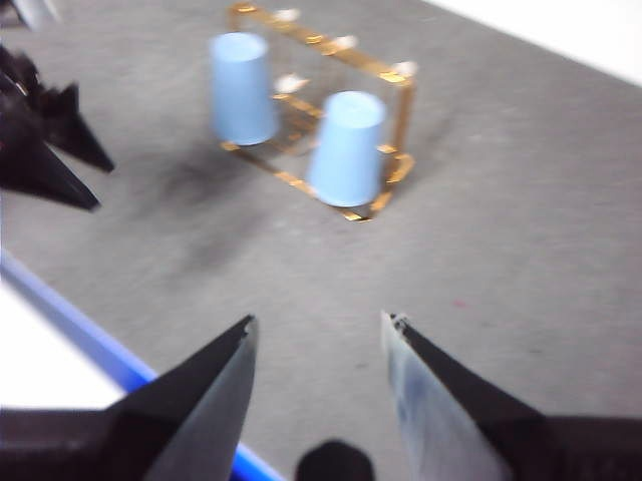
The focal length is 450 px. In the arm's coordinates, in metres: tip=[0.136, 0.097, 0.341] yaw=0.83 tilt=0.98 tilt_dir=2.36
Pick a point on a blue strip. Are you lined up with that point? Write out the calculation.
Blue strip: pixel (141, 373)
Where the gripper would land, going straight down: (298, 477)
Offset right in the image ~ -0.159 m
Offset up in the image ~ 0.089 m
Image right, in the arm's axes = (cos(yaw), sin(yaw)) = (cos(0.83), sin(0.83)) = (0.675, 0.738)
Image up, in the arm's axes = (-sin(yaw), cos(yaw)) = (-0.738, 0.675)
Move = offset right * image right + offset up * image up = -0.159 * (0.675, 0.738) + 0.089 * (-0.738, 0.675) = (-0.173, -0.057) m
New position = tip + move = (0.136, 0.097) + (-0.173, -0.057) = (-0.037, 0.040) m
Length of the move = sqrt((-0.173)**2 + (-0.057)**2) = 0.182 m
Lined up (within 0.02 m)? 0.182 >= 0.02, so no
